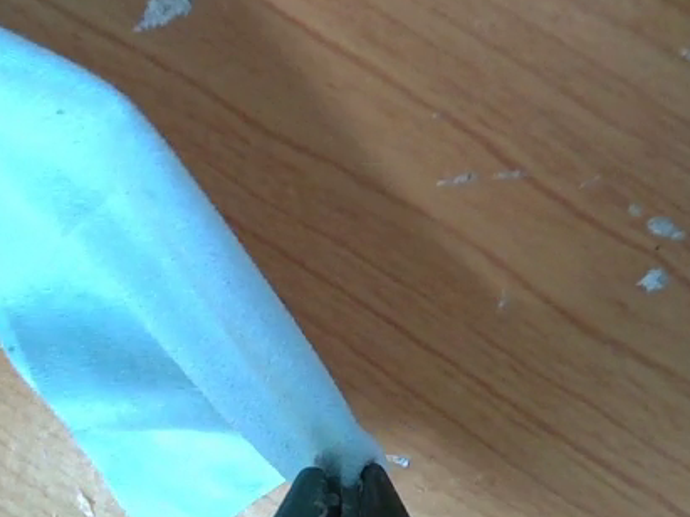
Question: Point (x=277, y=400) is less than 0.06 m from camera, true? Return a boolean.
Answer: false

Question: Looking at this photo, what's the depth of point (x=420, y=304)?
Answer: 12.0 cm.

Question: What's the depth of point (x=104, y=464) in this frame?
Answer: 12.7 cm from the camera.

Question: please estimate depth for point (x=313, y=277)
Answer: Estimated at 12.2 cm.

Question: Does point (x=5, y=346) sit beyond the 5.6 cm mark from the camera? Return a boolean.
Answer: true

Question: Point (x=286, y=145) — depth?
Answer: Point (x=286, y=145) sits about 12.1 cm away.

